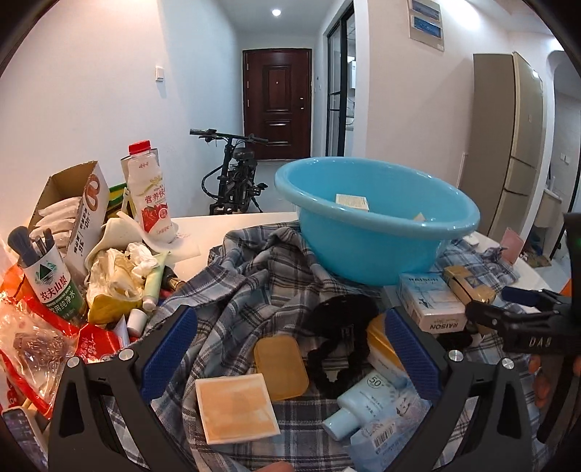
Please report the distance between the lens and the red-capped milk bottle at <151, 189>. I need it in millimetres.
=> The depth is 307 mm.
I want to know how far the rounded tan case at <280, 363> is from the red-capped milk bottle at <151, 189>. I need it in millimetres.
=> ~320 mm
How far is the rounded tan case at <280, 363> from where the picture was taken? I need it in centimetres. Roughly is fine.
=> It's 17 cm away.
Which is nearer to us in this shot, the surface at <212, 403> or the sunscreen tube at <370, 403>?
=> Going with the surface at <212, 403>.
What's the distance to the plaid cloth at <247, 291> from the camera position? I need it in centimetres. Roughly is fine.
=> Maybe 23 cm.
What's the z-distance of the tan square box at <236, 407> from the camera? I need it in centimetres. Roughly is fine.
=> About 12 cm.
